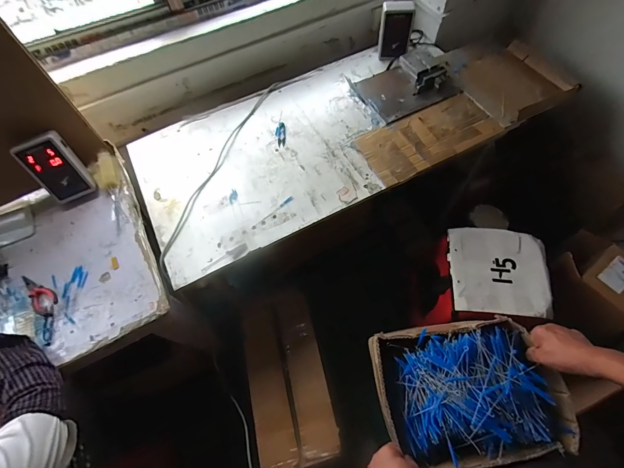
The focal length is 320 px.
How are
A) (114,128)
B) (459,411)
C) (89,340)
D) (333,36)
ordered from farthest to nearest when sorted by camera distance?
1. (333,36)
2. (114,128)
3. (89,340)
4. (459,411)

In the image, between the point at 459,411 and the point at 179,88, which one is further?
the point at 179,88

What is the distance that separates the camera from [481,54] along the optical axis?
1.287 meters

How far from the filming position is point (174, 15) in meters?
1.074

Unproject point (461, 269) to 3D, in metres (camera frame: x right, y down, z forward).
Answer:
(0.491, 0.118, 1.061)

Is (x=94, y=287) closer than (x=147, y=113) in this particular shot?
Yes

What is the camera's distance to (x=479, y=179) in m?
1.426

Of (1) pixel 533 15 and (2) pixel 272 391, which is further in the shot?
(1) pixel 533 15

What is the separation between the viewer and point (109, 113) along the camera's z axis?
45.65 inches

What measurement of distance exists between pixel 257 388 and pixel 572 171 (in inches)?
53.96

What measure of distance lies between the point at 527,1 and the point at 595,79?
44.7 cm

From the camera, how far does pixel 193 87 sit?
1.212m

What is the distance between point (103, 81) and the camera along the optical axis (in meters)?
1.090

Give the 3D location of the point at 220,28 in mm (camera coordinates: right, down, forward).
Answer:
(-324, -725, 1141)

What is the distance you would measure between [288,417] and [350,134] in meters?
0.976

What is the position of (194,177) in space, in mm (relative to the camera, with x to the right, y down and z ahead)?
(-386, -184, 1060)

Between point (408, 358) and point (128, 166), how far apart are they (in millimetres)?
1064

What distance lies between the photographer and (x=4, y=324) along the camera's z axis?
0.821m

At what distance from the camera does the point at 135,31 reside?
1062 millimetres

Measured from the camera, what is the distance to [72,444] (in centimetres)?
69.0

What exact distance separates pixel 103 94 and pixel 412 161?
3.483ft

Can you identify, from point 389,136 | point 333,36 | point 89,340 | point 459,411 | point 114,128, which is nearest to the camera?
point 459,411

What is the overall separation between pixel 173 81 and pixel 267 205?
64.7 centimetres
